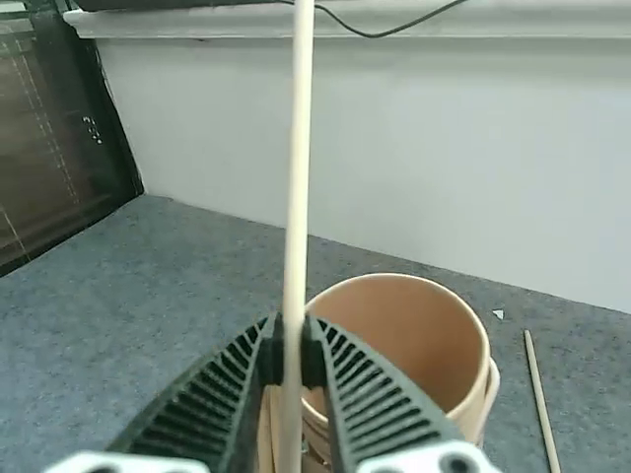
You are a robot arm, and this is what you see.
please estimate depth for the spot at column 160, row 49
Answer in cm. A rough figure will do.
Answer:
53
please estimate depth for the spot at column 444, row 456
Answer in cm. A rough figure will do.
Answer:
7
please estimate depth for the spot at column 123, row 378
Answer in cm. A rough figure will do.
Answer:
42
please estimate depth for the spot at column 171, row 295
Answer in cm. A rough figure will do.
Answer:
52
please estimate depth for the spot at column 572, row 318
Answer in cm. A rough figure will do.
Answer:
41
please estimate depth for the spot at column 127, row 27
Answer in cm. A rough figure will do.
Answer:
50
